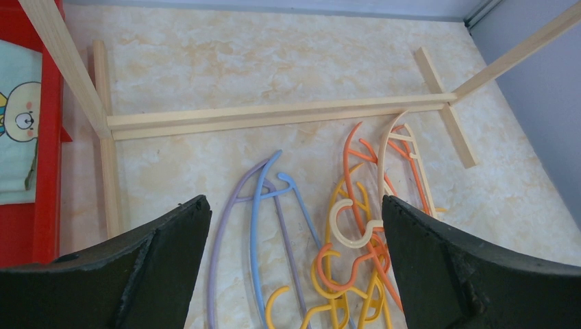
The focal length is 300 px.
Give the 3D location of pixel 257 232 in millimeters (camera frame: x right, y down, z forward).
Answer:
(-50, 90, 394)

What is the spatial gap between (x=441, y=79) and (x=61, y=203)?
2.310 feet

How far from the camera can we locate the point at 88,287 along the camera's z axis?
0.06m

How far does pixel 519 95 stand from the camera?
73.8 cm

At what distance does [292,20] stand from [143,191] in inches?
15.99

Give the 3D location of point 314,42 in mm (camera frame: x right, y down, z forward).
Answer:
(35, -229, 556)

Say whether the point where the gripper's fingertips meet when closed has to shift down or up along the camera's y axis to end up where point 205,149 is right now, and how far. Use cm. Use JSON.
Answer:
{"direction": "up", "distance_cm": 4.1}

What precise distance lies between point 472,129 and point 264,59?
0.45 metres

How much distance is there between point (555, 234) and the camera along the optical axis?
1.921 feet

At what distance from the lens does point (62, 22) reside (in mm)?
213

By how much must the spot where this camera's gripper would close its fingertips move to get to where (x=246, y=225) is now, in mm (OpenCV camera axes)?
(-65, 62, 243)

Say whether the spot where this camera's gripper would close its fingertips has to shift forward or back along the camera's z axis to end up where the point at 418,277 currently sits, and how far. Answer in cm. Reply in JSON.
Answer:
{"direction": "back", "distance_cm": 4.5}

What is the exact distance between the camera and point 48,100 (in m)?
0.30

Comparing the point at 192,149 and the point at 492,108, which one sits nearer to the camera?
the point at 192,149

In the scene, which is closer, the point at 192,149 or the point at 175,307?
the point at 175,307

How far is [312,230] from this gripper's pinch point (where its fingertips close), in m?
0.28

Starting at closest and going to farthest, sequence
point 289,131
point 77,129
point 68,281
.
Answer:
point 68,281 < point 77,129 < point 289,131

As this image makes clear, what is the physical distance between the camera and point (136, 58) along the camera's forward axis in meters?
0.43

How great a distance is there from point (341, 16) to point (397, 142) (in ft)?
0.95

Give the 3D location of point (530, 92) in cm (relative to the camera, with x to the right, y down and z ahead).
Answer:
(57.5, -17.5, 71.5)

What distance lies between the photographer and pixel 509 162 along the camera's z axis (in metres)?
0.62

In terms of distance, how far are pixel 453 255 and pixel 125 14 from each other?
53.9 cm

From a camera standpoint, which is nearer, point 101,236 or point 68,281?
point 68,281

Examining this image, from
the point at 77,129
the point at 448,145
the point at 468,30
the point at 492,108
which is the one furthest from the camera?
the point at 468,30

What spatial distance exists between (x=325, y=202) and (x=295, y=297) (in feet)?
0.45

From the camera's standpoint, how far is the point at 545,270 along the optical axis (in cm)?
5.6

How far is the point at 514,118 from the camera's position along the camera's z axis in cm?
68.5
